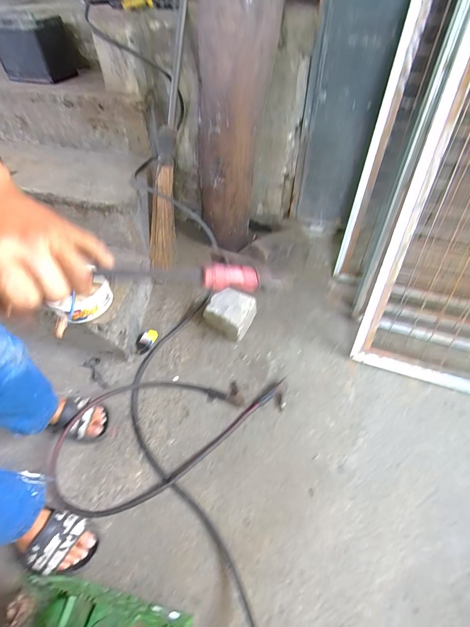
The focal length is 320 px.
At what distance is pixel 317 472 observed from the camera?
2.660ft

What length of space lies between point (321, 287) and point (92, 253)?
3.423 feet

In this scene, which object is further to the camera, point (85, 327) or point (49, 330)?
point (49, 330)

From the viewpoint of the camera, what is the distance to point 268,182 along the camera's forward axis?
50.03 inches

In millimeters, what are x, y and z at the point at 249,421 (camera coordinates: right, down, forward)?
(42, 312, 908)

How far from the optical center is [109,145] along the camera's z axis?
1.179 m

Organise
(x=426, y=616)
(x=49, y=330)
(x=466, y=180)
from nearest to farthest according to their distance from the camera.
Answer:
(x=426, y=616)
(x=466, y=180)
(x=49, y=330)

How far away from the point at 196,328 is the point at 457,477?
0.835 meters

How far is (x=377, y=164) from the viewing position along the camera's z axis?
3.617 feet

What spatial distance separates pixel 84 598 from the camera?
0.560 m

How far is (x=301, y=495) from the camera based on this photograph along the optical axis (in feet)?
2.565

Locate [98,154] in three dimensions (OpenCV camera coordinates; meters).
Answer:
(-0.531, -0.618, 1.221)

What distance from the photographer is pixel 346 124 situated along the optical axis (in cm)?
109.2

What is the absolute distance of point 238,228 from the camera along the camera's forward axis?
1.286 metres

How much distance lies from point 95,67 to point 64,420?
129.4 cm

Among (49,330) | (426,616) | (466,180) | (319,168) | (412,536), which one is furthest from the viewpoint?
(319,168)

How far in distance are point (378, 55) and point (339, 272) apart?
2.261ft

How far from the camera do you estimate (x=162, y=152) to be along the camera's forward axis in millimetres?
1084

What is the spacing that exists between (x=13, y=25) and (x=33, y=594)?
1552 millimetres

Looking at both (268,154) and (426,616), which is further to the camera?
(268,154)

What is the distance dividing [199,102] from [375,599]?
4.656ft

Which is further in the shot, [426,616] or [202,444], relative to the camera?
[202,444]

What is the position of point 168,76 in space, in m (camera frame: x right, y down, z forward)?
(-0.211, -0.755, 1.002)
